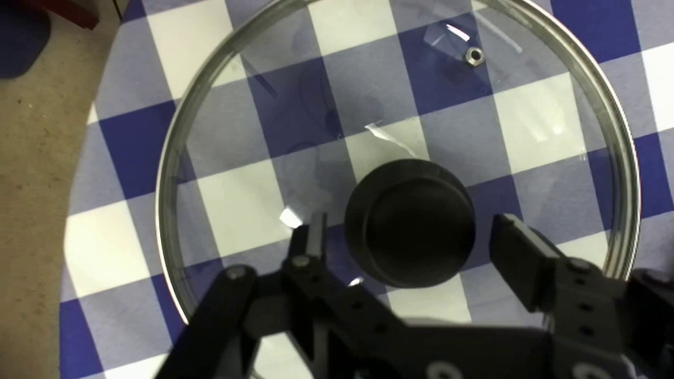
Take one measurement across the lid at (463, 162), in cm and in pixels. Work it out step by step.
Actual size ≈ 24.4 cm
Edge pixels: (161, 162), (635, 162)
Size in the image = 635 - 161 = 474 px
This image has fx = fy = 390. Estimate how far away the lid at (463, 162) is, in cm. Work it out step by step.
Distance = focal length × actual size / size in the image = 390 × 24.4 / 474 = 20.1 cm
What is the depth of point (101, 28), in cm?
101.0
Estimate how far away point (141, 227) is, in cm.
21.3
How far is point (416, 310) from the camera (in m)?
0.22
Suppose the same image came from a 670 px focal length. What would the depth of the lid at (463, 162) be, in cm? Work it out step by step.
Distance = focal length × actual size / size in the image = 670 × 24.4 / 474 = 34.5 cm
